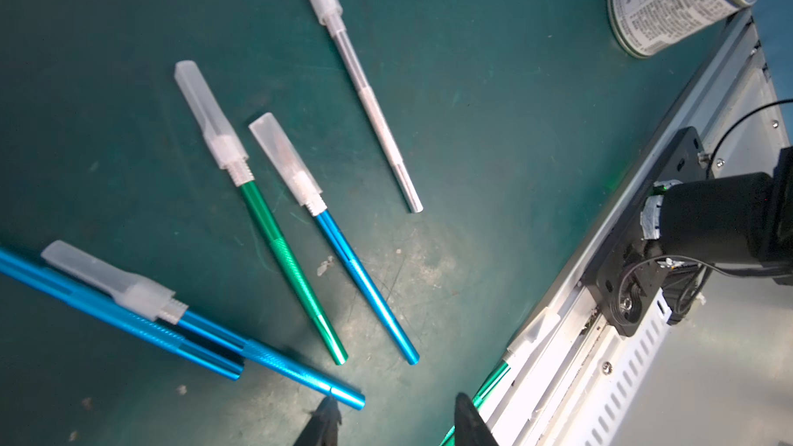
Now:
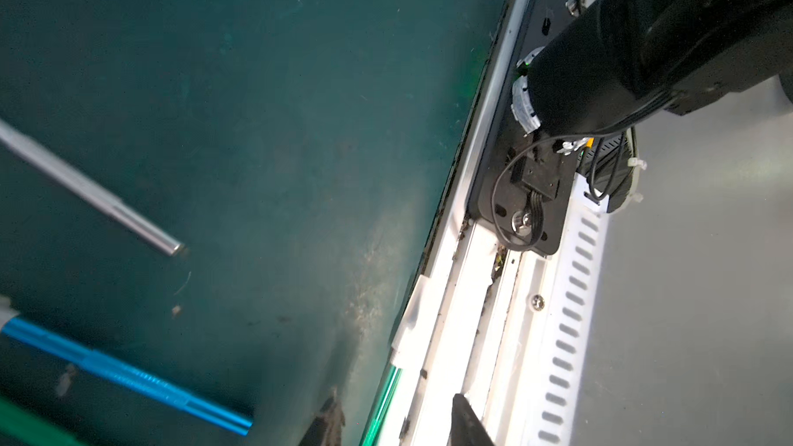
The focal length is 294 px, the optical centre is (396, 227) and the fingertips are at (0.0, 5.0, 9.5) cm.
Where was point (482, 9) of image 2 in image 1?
[639, 128]
